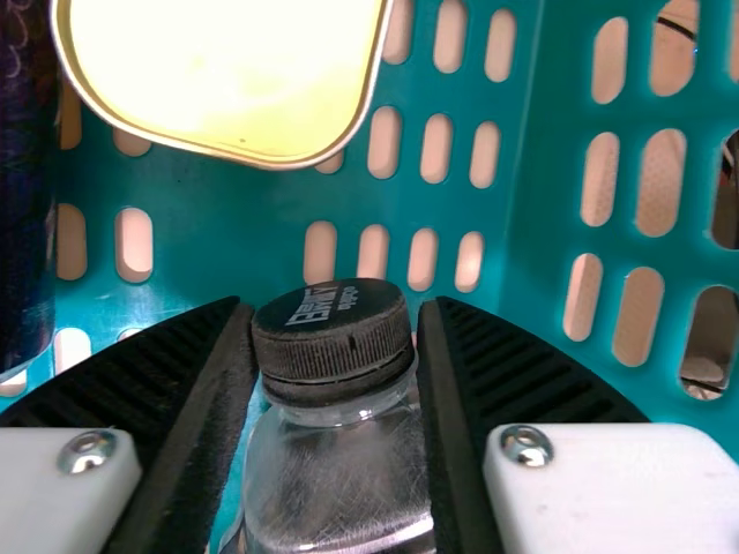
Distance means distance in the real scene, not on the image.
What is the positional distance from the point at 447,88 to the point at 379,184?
4.0 cm

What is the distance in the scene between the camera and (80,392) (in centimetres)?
8.3

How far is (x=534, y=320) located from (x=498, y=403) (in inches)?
3.57

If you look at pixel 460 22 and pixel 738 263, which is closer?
pixel 738 263

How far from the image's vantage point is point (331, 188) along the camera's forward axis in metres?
0.15

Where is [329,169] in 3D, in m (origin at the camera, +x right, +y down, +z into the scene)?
(-0.013, -0.033, 0.147)

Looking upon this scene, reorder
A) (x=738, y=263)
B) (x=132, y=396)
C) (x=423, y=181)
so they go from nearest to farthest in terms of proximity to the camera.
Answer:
1. (x=132, y=396)
2. (x=738, y=263)
3. (x=423, y=181)

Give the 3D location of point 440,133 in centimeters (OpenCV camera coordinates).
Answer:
(2.5, -4.7, 15.5)

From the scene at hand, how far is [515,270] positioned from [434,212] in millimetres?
39

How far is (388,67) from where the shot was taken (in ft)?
0.47

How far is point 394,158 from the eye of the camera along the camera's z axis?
0.500 ft

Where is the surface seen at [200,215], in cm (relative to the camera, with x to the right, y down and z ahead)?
(-5.2, -1.7, 13.8)

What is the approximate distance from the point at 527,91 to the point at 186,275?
0.437 feet

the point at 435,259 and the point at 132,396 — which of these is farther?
the point at 435,259

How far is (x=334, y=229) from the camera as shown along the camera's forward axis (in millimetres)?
152

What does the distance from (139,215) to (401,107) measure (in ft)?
0.29

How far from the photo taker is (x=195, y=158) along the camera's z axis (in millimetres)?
133

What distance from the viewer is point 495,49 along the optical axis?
0.507 ft

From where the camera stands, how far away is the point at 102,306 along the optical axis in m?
0.14

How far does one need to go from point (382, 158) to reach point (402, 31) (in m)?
0.04

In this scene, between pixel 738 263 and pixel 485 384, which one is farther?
pixel 738 263

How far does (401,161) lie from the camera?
15.3cm

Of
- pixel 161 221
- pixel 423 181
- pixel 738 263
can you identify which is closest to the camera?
pixel 738 263
